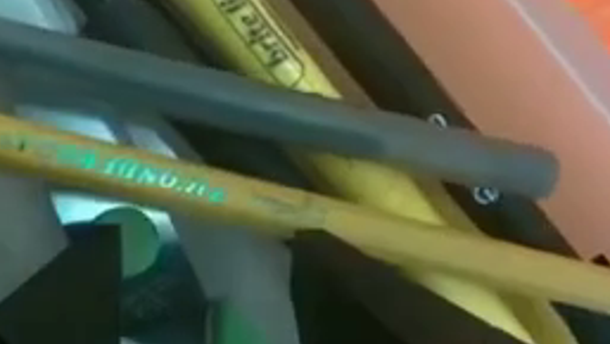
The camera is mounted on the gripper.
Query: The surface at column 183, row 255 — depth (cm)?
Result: About 11.4 centimeters.
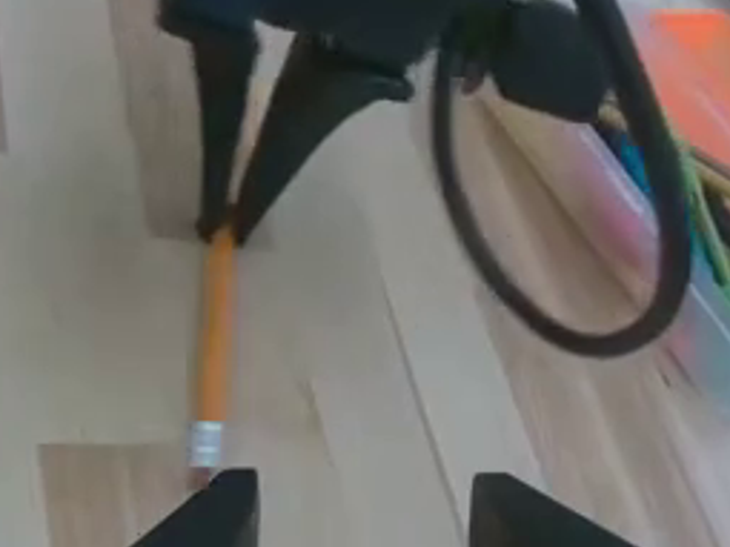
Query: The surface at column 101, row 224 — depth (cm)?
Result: About 28.9 centimeters.
